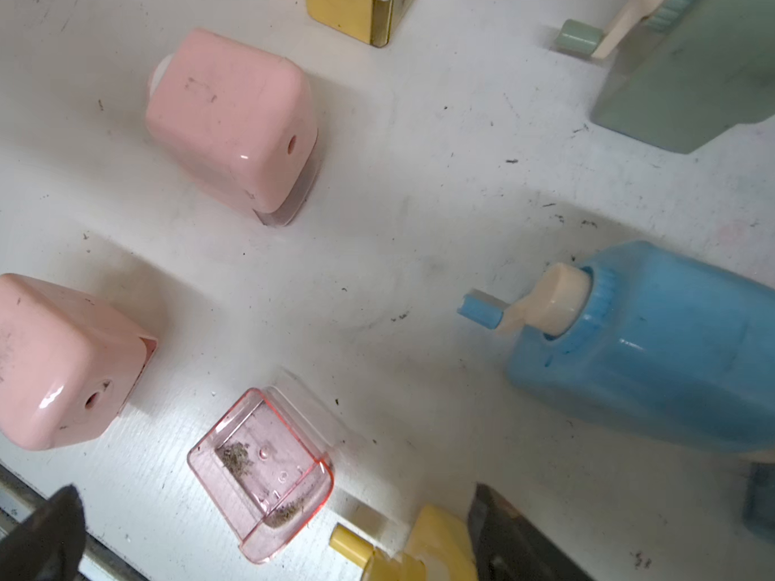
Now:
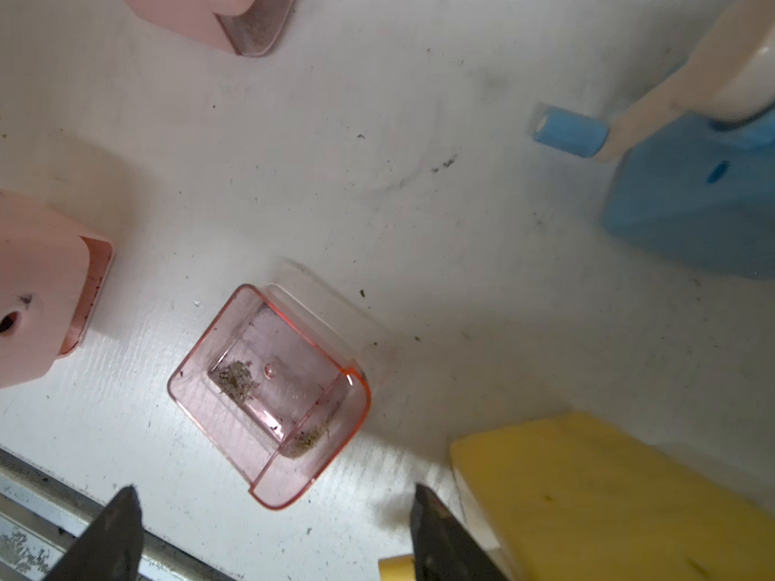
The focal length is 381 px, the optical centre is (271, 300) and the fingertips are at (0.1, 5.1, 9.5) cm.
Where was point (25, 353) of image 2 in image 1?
[95, 421]
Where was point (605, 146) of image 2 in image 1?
[500, 325]
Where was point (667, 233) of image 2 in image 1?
[540, 391]
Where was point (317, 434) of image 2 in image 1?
[294, 509]
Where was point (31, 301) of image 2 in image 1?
[108, 386]
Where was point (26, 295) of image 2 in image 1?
[106, 381]
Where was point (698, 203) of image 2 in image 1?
[543, 378]
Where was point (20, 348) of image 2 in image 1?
[93, 417]
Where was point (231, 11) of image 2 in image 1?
[264, 211]
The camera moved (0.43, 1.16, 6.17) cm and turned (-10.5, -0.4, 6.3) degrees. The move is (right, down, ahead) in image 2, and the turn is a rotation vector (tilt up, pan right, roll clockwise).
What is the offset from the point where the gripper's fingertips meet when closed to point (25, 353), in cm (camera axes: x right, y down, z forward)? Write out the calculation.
Same point in image 1: (95, 421)
Lens distortion: small
Corrected for the turn = (95, 421) rotated by (10.5, 0.4, -6.3) degrees = (116, 365)
Disparity in x = 116 - 25 = 91 px
Pixels from centre = 116 - 271 = -155 px
Depth = (focal length × move right - pixels from centre × move ahead) / disparity = (381 × 0.43 - (-155) × 6.17) / 91 = (163.83 - (-956.35)) / 91 = 1120.18 / 91 = 12.3 cm
Right of the camera = (x - centre x) × depth / focal length = (25 - 271) × 12.3 / 381 = -7.9 cm
Down from the camera = (y - centre y) × depth / focal length = (353 - 300) × 12.3 / 381 = 1.7 cm
From the fingertips = (right, down, depth) - fingertips = (-7.9, 1.7, 12.3) - (0.1, 5.1, 9.5) = (-8.0, -3.4, 2.8) cm
Between the fingers? no
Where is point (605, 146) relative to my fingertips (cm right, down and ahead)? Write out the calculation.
Same point in image 1: (500, 325)
Lens distortion: small
Corrected for the turn = (500, 325) rotated by (10.5, 0.4, -6.3) degrees = (504, 229)
Disparity in x = 504 - 605 = -101 px
Pixels from centre = 504 - 271 = 233 px
Depth = (focal length × move right - pixels from centre × move ahead) / disparity = (381 × 0.43 - 233 × 6.17) / (-101) = (163.83 - 1437.61) / (-101) = -1273.78 / (-101) = 12.6 cm
Right of the camera ≈ 11.0 cm
Down from the camera ≈ -4.8 cm
From the fingertips = (right, down, depth) - fingertips = (11.0, -4.8, 12.6) - (0.1, 5.1, 9.5) = (10.9, -9.9, 3.1) cm
Between the fingers? no
